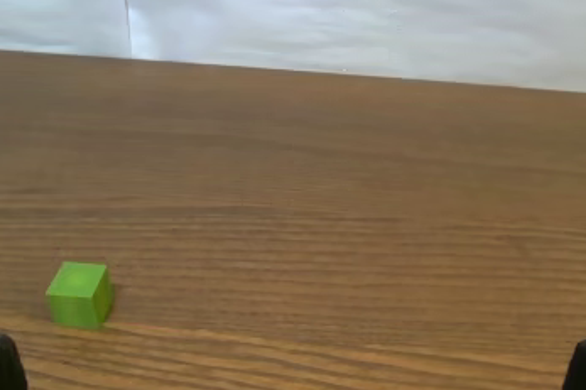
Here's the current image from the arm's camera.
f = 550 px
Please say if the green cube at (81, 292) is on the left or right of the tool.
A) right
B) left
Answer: B) left
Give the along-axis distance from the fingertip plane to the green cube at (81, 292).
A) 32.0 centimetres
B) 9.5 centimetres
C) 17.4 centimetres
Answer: C) 17.4 centimetres
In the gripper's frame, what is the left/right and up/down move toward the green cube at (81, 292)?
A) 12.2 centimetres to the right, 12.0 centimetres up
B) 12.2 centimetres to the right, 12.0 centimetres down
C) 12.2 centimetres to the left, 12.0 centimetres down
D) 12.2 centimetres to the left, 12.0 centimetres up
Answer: C) 12.2 centimetres to the left, 12.0 centimetres down
